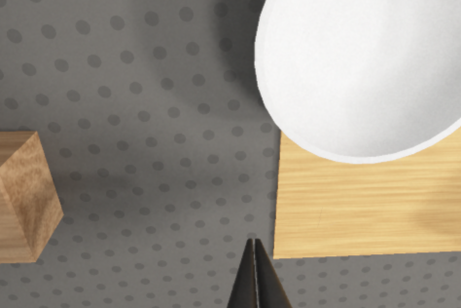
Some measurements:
Question: Gripper-frame vertical error to the bowl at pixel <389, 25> in meters?
Answer: Up 0.081 meters.

Question: What's the left-right, up-down, front-back correction to get the jaws on the spot at pixel <139, 134> in meters?
Answer: Left 0.053 meters; up 0.031 meters; forward 0.041 meters.

Question: Is the bowl on the left or right of the gripper as seen in the photo?
Answer: Right.

Question: how far forward must the claw go to be level with the bowl
In meters, please.
Answer: 0.038 meters.

